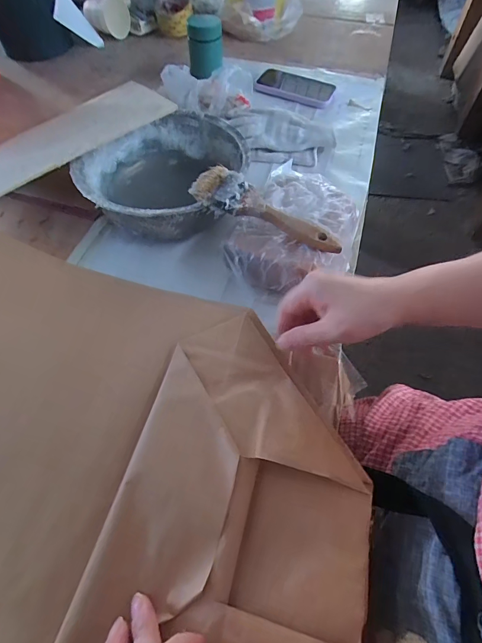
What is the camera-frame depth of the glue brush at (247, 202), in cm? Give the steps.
Opposite edges: (192, 182), (341, 248)
True span parallel to the image plane ~ 18.1 cm
Span in pixels = sqrt((341 - 192)**2 + (248 - 182)**2) = 163 px
Focal length ~ 350 px
Distance = focal length * true span / span in pixels = 350 * 18.1 / 163 = 38.9 cm
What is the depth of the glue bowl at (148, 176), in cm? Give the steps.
Opposite edges: (96, 207), (244, 137)
True span parallel to the image plane ~ 22.3 cm
Span in pixels = sqrt((244 - 96)**2 + (207 - 137)**2) = 164 px
Distance = focal length * true span / span in pixels = 350 * 22.3 / 164 = 47.6 cm
